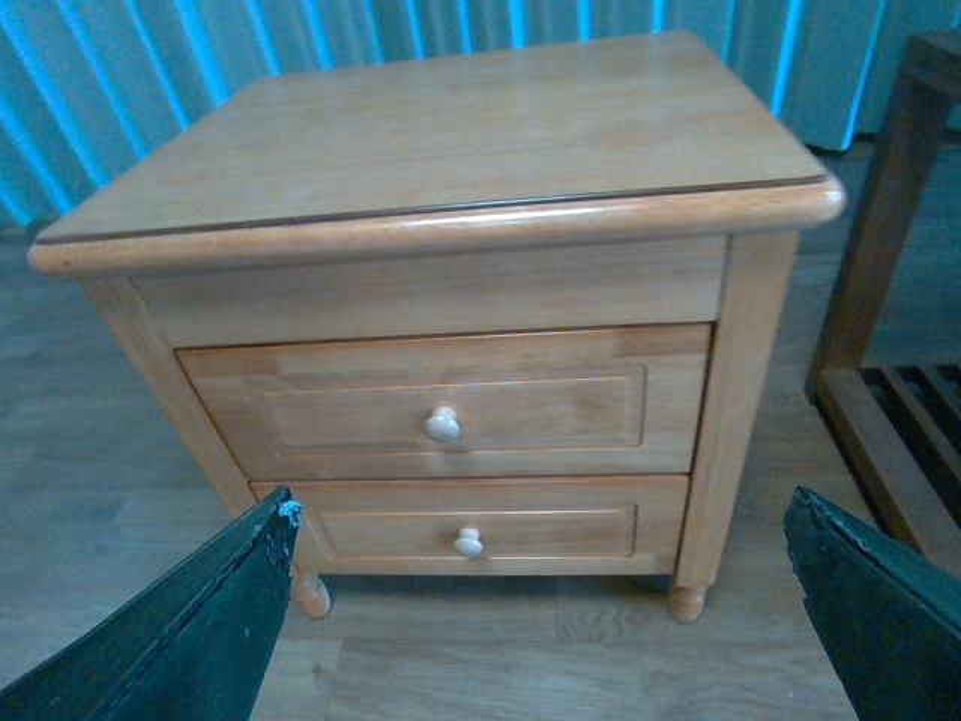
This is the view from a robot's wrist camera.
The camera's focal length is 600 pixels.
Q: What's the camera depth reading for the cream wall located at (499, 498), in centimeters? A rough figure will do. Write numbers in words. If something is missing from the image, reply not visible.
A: not visible
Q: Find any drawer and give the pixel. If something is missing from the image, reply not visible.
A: (452, 407)
